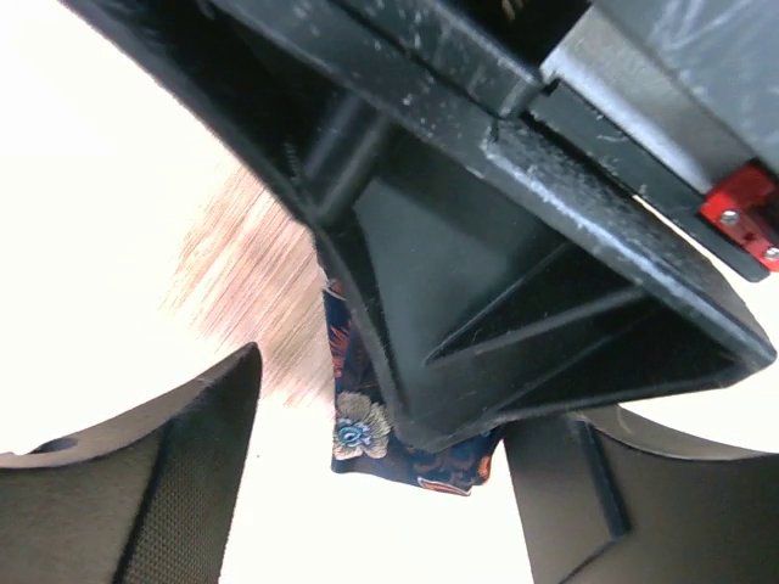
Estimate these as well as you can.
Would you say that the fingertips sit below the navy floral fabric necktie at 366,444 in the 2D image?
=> no
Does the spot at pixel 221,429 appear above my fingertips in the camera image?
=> no
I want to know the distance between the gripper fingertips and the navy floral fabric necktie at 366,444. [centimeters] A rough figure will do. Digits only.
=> 3
